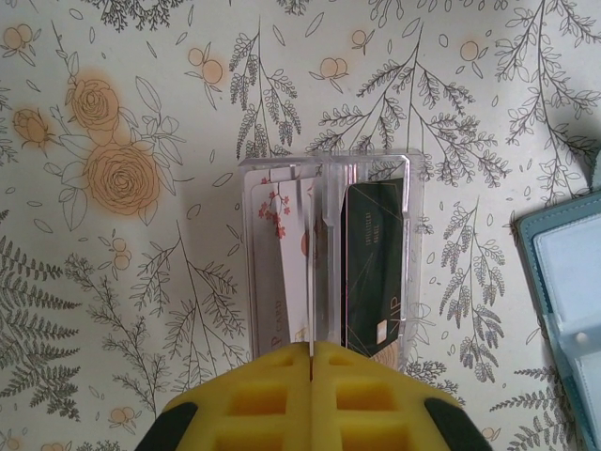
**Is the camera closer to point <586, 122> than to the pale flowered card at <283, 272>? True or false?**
False

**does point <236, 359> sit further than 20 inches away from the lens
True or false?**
False

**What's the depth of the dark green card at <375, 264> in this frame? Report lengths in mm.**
168 millimetres

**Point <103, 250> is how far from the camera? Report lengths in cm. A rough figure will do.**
21 centimetres

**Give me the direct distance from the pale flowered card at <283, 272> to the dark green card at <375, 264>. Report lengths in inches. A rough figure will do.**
2 inches

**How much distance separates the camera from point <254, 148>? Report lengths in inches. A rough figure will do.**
8 inches

